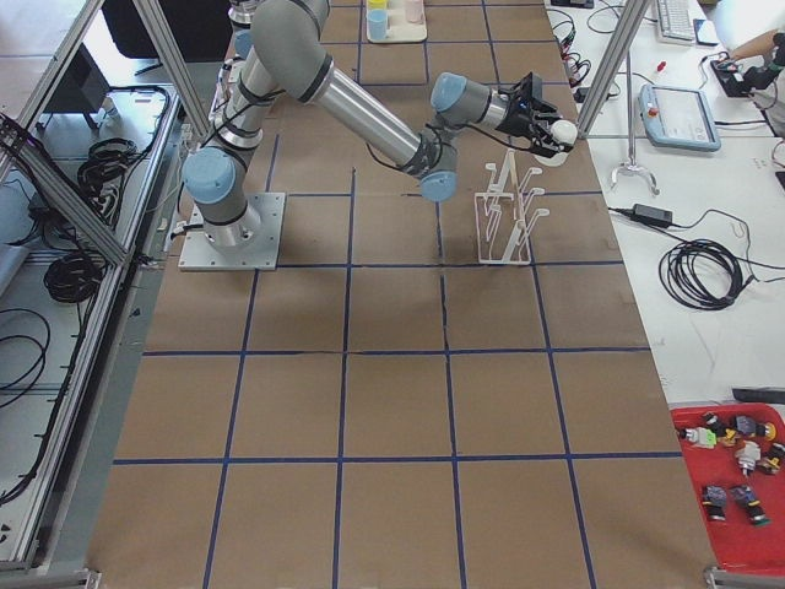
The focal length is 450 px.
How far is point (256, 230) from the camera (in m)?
1.20
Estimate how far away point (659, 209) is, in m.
1.32
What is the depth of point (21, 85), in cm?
150.6
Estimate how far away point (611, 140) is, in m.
1.50
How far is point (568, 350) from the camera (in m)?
1.06
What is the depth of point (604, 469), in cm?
92.9
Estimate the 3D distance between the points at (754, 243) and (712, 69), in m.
0.80
